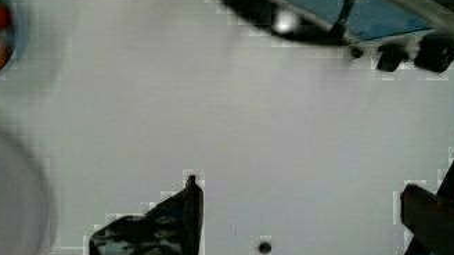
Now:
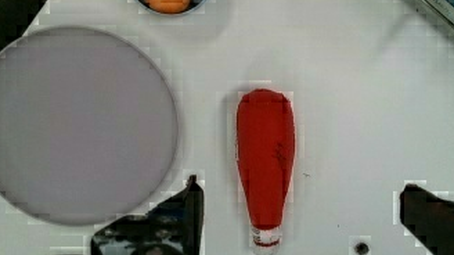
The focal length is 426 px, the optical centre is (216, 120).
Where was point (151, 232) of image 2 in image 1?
on the gripper
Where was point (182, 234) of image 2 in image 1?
on the gripper
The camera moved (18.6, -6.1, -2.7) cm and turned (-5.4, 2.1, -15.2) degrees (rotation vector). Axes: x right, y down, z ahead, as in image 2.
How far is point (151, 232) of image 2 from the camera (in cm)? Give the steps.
Match in image 1: it moves with the camera, so can't triangulate
Depth by eye ≈ 11.5 cm
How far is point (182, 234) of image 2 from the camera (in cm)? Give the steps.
Match in image 1: it moves with the camera, so can't triangulate
Depth by eye ≈ 11.3 cm
